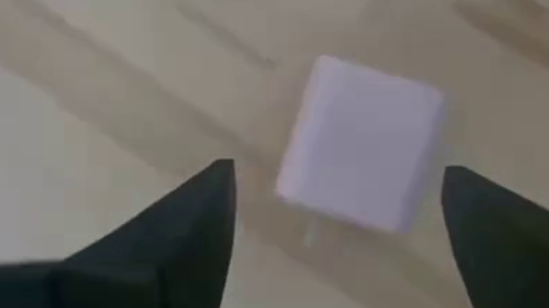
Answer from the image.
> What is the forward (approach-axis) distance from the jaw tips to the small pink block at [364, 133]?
0.024 m
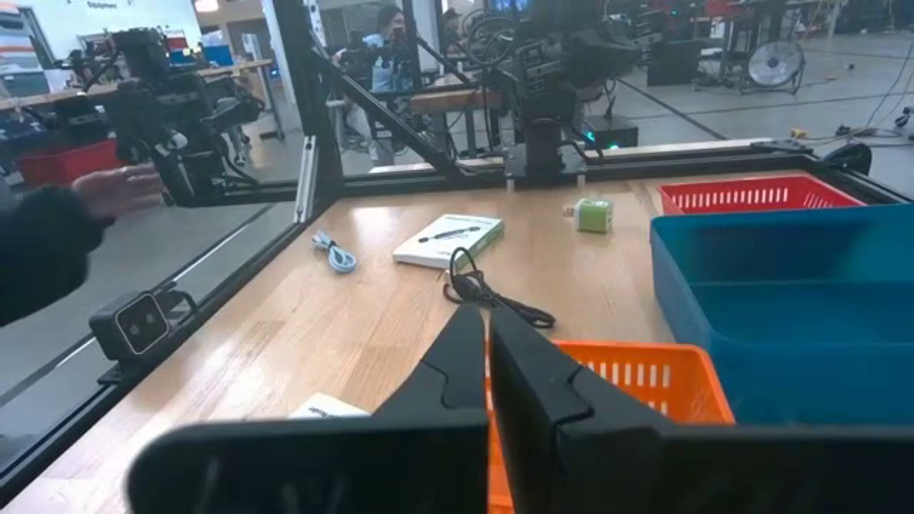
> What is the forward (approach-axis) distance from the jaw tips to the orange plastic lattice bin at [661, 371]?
0.128 m
